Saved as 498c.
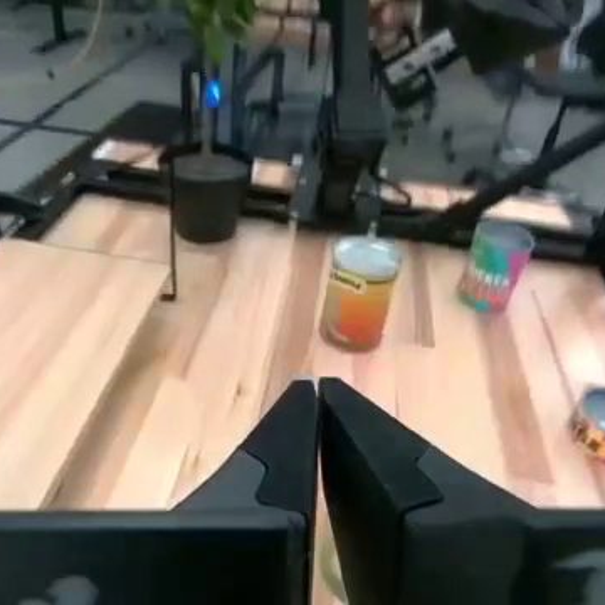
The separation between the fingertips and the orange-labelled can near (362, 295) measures 0.418 m.
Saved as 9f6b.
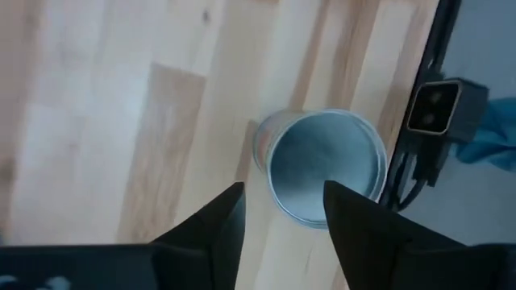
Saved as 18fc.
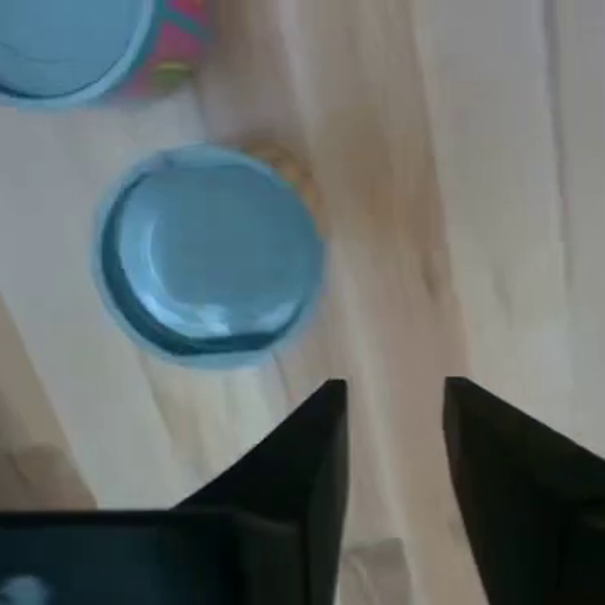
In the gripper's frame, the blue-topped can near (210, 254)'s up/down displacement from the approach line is 0.016 m up.
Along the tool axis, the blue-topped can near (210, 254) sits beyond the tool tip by 0.056 m.
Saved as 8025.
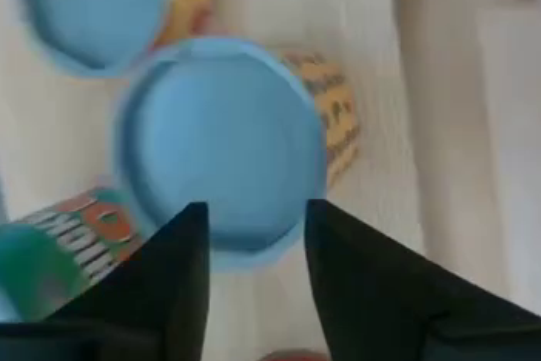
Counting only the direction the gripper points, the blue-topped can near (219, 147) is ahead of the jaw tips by 0.038 m.
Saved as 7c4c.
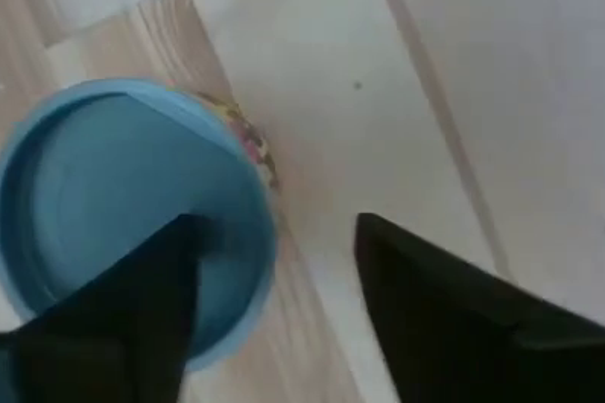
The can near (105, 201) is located 0.038 m from the end effector's fingertips.
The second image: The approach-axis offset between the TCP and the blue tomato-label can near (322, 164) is 0.048 m.
